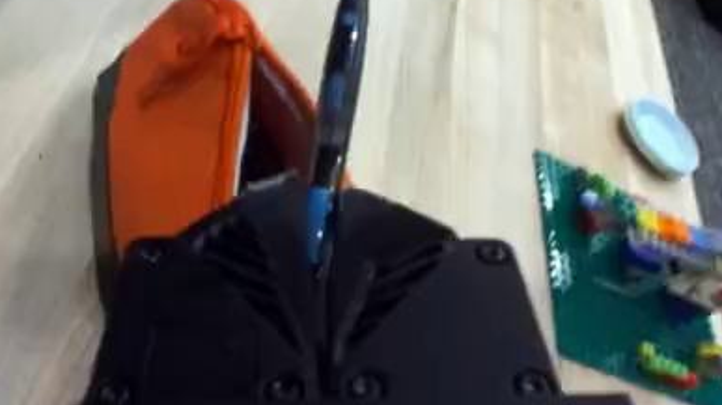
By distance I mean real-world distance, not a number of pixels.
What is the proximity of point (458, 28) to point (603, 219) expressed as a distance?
18.6cm

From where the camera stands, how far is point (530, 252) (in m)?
0.466

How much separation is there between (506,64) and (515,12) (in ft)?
0.267

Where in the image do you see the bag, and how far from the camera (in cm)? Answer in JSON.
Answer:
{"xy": [185, 120], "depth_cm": 26.9}

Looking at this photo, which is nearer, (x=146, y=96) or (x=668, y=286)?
(x=146, y=96)

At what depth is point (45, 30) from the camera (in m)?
0.335

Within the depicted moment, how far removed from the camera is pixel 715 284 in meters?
0.461

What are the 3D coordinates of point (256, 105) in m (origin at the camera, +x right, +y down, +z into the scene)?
(-0.043, -0.040, 0.278)

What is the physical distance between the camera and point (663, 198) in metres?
0.596

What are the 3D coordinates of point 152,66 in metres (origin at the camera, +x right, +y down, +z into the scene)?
(-0.093, -0.060, 0.294)

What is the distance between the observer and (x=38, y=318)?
10.75 inches

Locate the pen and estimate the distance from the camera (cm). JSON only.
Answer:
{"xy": [338, 84], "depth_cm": 19.2}

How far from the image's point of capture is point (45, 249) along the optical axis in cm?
28.7

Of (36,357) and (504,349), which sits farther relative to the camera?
(36,357)

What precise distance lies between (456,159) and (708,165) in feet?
8.532

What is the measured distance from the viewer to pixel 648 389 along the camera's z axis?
18.31 inches

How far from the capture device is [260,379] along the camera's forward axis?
0.122 m

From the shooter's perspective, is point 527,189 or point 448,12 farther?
point 448,12

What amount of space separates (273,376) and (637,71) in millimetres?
657
